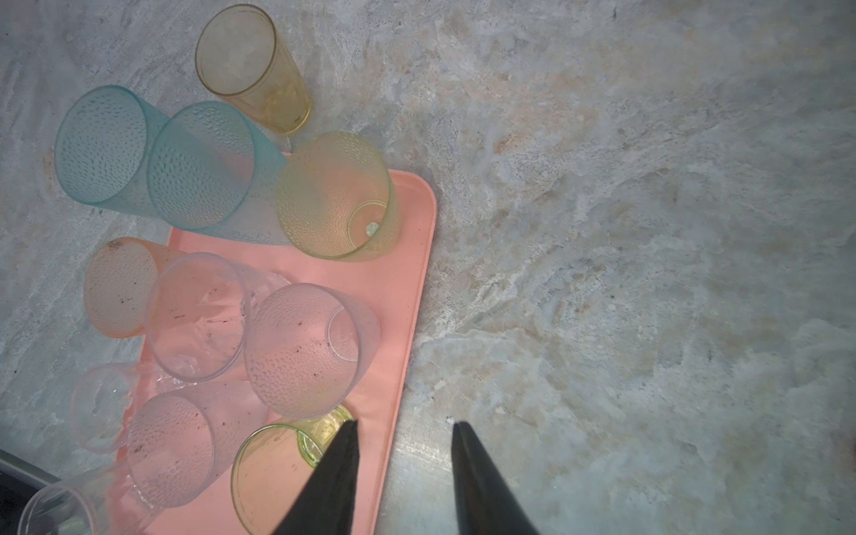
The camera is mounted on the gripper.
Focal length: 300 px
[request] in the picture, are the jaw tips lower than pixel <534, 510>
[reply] No.
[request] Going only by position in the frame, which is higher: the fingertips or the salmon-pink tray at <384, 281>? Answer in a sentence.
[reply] In the frame, the salmon-pink tray at <384, 281> appears higher than the fingertips.
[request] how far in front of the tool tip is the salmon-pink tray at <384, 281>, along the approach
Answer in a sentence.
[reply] The salmon-pink tray at <384, 281> is 18.2cm ahead.
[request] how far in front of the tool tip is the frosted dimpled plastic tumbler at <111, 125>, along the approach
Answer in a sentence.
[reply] The frosted dimpled plastic tumbler at <111, 125> is 16.6cm ahead.
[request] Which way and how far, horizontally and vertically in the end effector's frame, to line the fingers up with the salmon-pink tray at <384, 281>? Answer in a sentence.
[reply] To line the gripper up with the salmon-pink tray at <384, 281> in its own frame, it should move 1.7cm to the left and 4.9cm down.
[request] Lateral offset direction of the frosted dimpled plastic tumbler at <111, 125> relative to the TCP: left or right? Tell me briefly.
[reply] Should be left.
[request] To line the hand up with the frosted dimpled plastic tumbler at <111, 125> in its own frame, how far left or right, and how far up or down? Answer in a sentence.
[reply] The in-plane displacement from the gripper axis to the frosted dimpled plastic tumbler at <111, 125> amounts to 19.9cm to the left and 7.6cm up.
